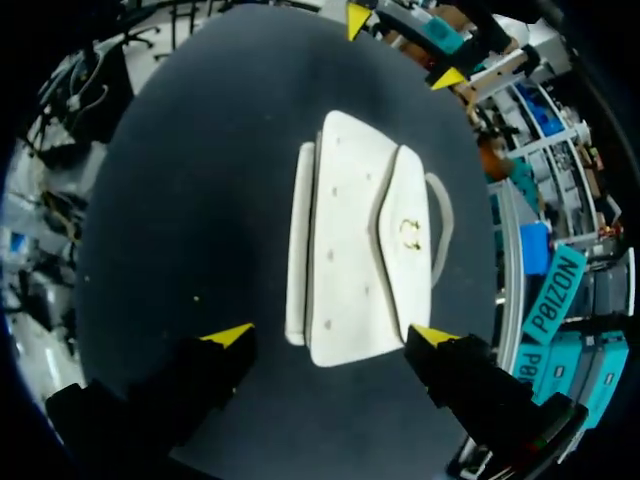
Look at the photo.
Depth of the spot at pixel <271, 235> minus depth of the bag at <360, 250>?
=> Approximately 3.3 centimetres.
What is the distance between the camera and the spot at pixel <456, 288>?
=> Close to 28.8 centimetres.
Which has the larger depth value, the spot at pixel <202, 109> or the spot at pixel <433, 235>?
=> It would be the spot at pixel <433, 235>.
